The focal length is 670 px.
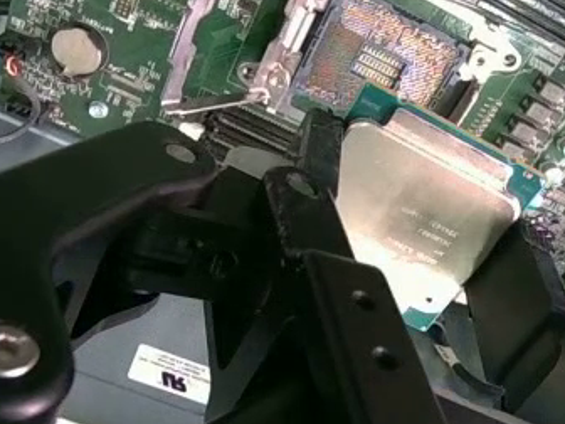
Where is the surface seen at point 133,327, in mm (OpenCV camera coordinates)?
(-51, 40, 240)

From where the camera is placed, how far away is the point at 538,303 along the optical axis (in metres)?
0.125

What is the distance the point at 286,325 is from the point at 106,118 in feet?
0.780

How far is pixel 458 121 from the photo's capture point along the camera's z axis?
278 mm

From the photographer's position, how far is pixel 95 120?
31.0cm

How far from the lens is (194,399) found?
226 mm

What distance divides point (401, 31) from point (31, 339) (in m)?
0.228

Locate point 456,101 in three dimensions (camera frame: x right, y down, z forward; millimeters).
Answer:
(75, -48, 281)

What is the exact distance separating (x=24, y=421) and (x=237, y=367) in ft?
0.148

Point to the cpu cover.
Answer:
(207, 24)

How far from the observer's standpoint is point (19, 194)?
0.283ft

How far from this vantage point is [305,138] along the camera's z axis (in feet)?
0.441

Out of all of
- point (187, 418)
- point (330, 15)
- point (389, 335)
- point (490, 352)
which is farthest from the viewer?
point (330, 15)

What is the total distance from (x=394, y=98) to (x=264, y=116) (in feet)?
0.517

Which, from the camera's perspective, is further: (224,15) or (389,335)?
(224,15)

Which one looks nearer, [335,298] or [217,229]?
[335,298]

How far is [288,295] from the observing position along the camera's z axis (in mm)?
93

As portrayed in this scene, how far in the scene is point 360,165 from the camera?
0.469 feet
